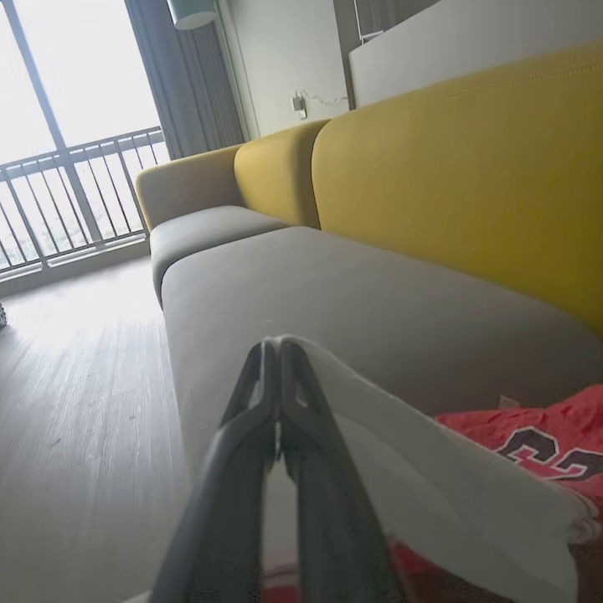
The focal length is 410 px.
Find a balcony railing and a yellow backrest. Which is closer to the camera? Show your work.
Balcony railing: pixel (15, 216), depth ≈ 335.2 cm
Yellow backrest: pixel (588, 172), depth ≈ 52.6 cm
Compare the depths: 52.6 < 335.2
Closer to the camera: yellow backrest
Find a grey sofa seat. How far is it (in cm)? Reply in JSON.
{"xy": [227, 227], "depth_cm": 166.7}
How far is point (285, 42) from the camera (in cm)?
203.1
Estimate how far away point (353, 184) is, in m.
1.17
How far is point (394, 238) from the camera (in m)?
1.03
